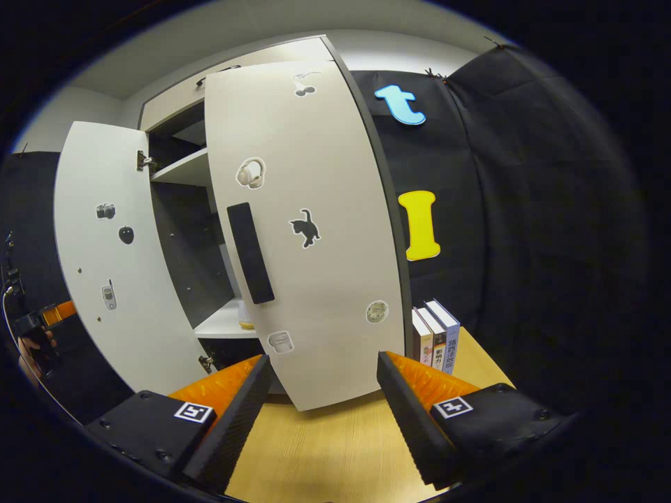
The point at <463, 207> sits 86.1 centimetres from the camera.
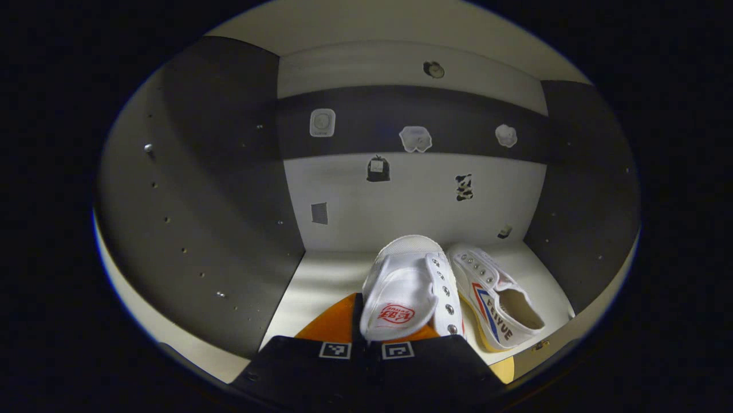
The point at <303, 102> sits 22.0 centimetres from the camera.
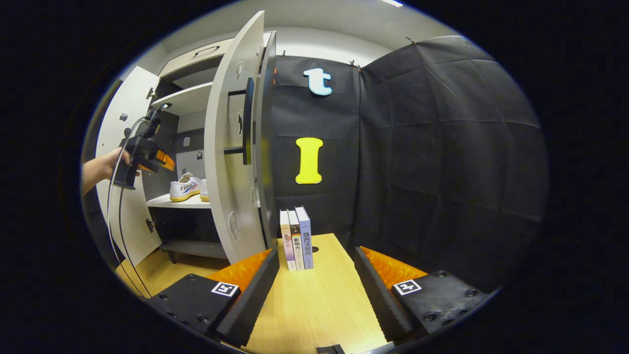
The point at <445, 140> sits 49.3 centimetres from the camera.
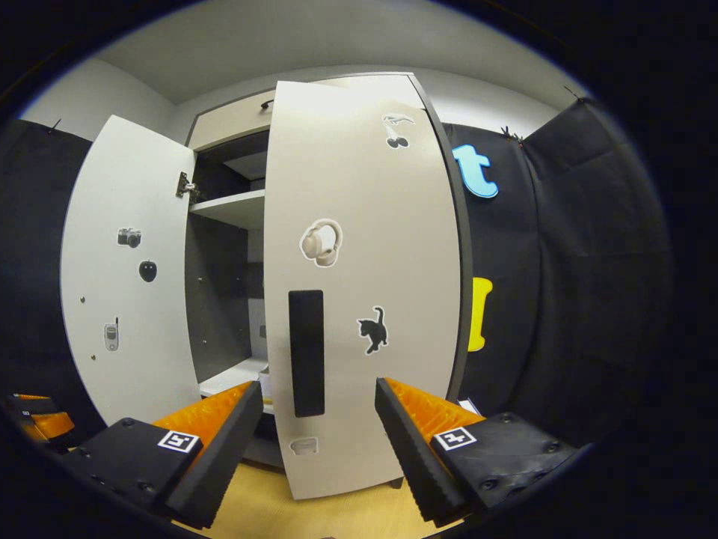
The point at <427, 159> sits 31.5 centimetres from the camera.
